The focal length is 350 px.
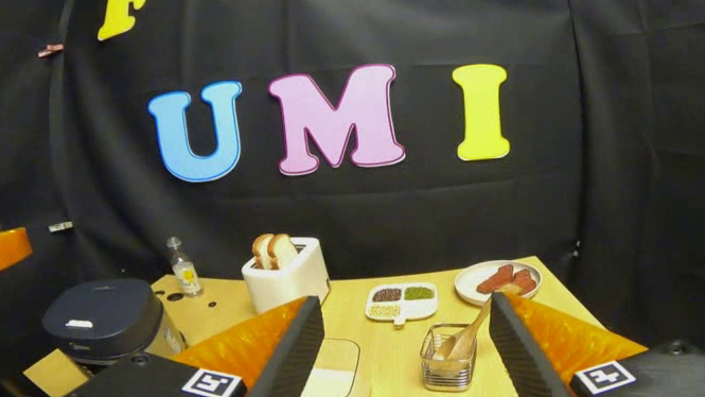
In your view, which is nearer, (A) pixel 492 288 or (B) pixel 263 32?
(A) pixel 492 288

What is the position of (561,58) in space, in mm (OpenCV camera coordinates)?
(673, -498, 861)

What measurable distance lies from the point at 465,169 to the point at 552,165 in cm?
30.2

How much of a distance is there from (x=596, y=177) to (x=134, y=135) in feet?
5.012

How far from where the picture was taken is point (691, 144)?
54.3cm

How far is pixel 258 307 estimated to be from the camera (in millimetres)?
702

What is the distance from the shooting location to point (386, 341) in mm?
609

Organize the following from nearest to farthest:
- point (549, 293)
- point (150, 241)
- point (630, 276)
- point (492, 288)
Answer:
point (549, 293)
point (492, 288)
point (630, 276)
point (150, 241)

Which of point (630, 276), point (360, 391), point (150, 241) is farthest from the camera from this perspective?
point (150, 241)

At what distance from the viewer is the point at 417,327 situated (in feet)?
2.091

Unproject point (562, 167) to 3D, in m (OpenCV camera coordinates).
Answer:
(0.668, -0.094, 0.937)

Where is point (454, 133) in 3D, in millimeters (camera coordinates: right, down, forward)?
(290, -208, 923)

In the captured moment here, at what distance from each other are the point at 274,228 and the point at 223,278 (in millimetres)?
294

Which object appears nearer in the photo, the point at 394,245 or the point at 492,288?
the point at 492,288

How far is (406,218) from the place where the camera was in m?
0.975

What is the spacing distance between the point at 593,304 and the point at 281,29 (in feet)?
4.797

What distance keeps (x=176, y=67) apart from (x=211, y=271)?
0.748 metres

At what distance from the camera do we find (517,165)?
0.939 m

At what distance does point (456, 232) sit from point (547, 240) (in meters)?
0.334

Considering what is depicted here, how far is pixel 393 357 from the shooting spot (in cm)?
55.4

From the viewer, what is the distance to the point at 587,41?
812 millimetres

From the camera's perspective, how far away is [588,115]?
0.871 m
